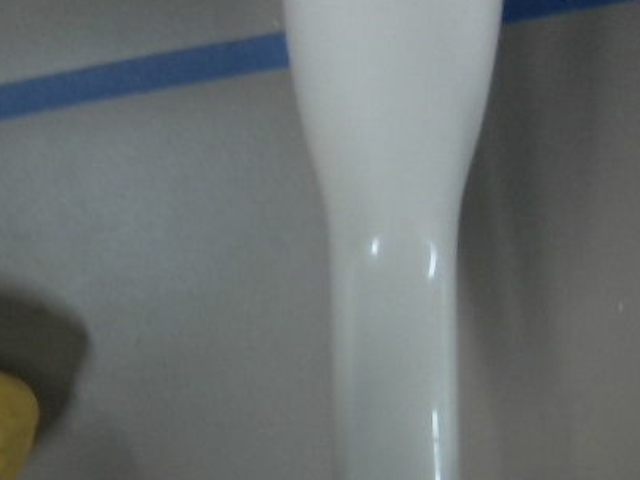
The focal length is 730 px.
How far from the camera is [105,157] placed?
221mm

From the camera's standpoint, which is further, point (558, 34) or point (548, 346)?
point (548, 346)

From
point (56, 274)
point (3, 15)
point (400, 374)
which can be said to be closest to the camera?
point (400, 374)

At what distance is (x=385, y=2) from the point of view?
13.1 centimetres

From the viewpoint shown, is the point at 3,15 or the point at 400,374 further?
the point at 3,15

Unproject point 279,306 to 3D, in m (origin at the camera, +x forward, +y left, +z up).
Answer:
(0.237, 0.013, -0.022)

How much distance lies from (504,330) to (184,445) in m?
0.117

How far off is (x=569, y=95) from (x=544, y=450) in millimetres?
124

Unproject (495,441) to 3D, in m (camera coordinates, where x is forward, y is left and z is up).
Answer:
(0.255, -0.062, -0.072)

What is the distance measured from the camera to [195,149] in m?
0.221

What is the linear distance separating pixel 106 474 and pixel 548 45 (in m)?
0.203

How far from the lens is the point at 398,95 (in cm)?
13.2

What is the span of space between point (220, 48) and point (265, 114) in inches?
0.87

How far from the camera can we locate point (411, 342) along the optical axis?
13.2cm

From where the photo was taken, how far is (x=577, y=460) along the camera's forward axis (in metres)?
0.258

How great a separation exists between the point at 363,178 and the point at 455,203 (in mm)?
18

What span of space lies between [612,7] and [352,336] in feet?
0.447

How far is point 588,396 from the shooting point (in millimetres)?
249

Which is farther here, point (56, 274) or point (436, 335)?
point (56, 274)

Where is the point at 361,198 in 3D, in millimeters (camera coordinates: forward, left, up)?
(134, -8, 7)

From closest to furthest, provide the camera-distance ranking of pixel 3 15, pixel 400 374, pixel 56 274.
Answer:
1. pixel 400 374
2. pixel 3 15
3. pixel 56 274

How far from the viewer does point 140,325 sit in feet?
0.783

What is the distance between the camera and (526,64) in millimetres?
214
